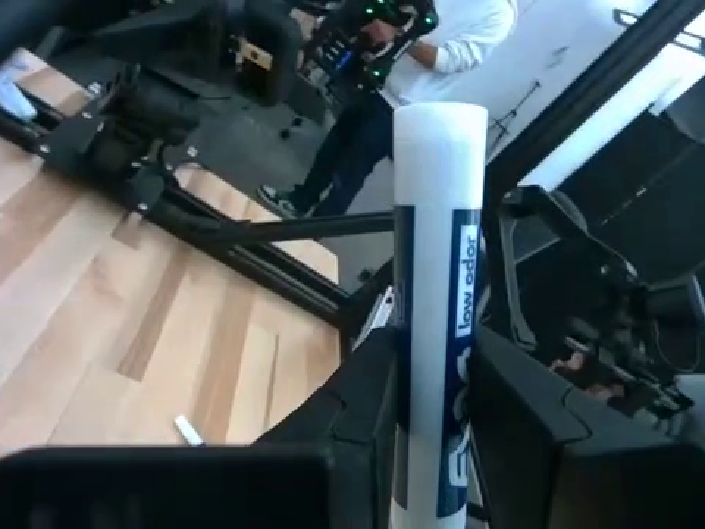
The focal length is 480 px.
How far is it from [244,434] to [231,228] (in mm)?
260

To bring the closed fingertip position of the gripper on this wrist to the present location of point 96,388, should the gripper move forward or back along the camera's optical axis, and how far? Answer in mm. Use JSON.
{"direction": "forward", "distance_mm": 299}

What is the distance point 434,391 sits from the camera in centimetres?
9.0

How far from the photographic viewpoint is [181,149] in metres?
0.64

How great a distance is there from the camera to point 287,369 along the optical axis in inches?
22.49

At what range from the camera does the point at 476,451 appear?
0.09 metres

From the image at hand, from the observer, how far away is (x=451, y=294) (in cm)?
8.8

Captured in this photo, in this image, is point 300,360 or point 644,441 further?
point 300,360

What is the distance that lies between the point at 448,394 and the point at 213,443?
42.2cm

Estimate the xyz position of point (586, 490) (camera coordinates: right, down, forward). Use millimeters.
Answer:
(26, 25, 50)

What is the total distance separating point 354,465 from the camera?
44mm

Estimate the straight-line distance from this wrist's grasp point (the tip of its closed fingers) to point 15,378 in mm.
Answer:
384

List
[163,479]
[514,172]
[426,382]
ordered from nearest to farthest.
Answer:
[163,479] → [426,382] → [514,172]

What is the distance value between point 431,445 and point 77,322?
1.413 ft

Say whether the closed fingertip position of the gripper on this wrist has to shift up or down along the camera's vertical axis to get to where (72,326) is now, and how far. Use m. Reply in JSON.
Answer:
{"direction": "down", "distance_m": 0.034}

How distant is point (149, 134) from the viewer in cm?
54.5

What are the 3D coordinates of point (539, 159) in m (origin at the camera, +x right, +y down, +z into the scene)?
(0.218, -0.122, 0.536)

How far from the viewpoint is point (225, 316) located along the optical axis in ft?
1.85

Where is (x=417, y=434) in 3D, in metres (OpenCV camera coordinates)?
(0.013, 0.034, 0.093)

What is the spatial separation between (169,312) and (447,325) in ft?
1.56

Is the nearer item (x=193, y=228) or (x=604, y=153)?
(x=193, y=228)

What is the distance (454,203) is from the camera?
0.279ft

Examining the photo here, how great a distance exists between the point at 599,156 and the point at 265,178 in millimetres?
1890

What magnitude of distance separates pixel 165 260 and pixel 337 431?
54.2 centimetres

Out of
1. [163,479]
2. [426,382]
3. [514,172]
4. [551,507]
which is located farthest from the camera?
[514,172]

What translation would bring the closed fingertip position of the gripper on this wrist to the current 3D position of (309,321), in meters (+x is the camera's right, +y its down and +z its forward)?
(-0.078, 0.058, 0.557)

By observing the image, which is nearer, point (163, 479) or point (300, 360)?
point (163, 479)
